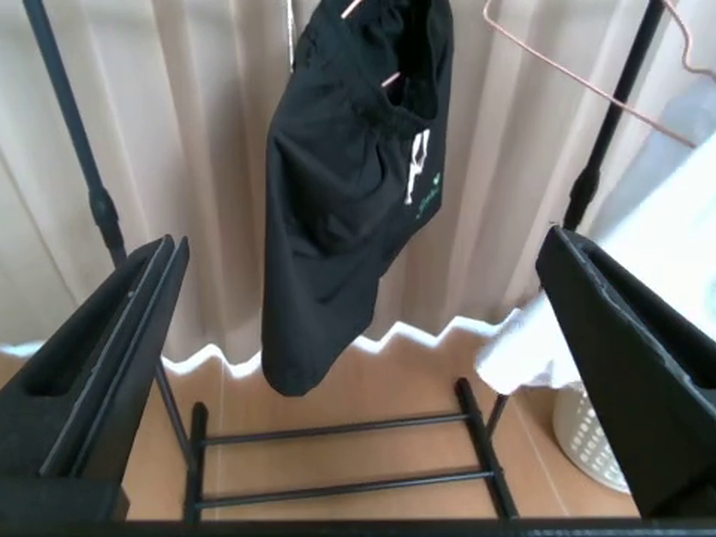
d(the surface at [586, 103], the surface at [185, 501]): 4.7 ft
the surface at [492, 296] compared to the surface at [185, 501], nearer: the surface at [185, 501]
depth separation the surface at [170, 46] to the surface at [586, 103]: 0.9 ft
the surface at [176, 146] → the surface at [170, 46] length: 0.7 ft
